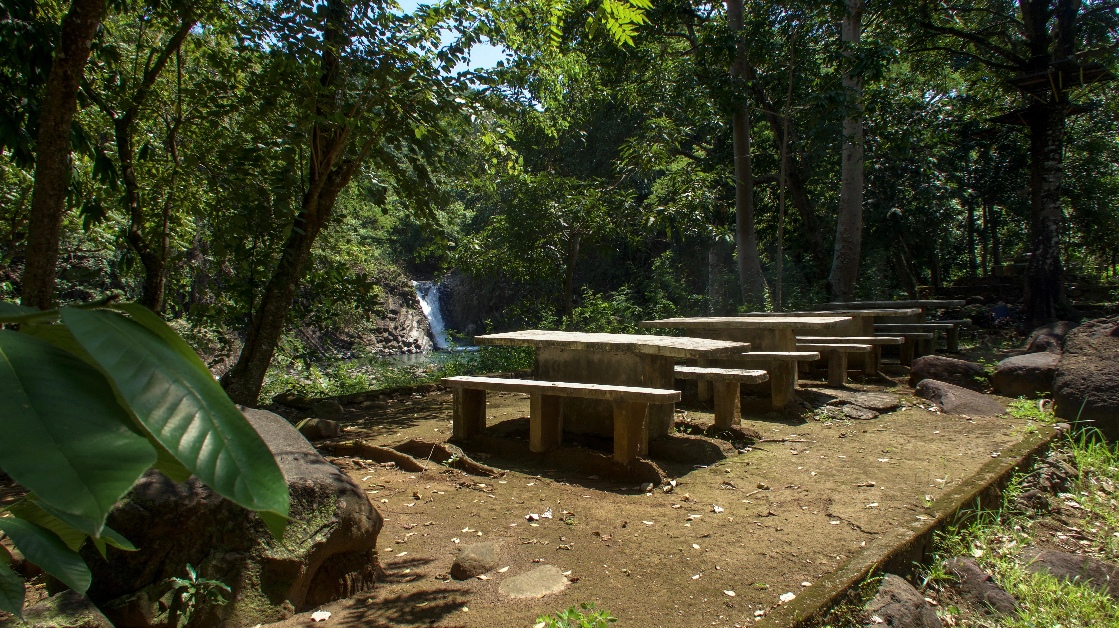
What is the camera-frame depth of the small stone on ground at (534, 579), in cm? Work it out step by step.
Edges: (499, 592), (559, 570)
Actual span across the view ~ 26.4 cm
Apparent span = sqrt((559 - 499)**2 + (592 - 570)**2) = 64 px
Focal length ~ 630 px
Distance = focal length * actual span / apparent span = 630 * 26.4 / 64 = 259.9 cm
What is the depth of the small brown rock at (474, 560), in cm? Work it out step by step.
Edges: (450, 568), (498, 557)
Actual span across the view ~ 21.1 cm
Apparent span = sqrt((498 - 450)**2 + (568 - 557)**2) = 49 px
Distance = focal length * actual span / apparent span = 630 * 21.1 / 49 = 271.3 cm
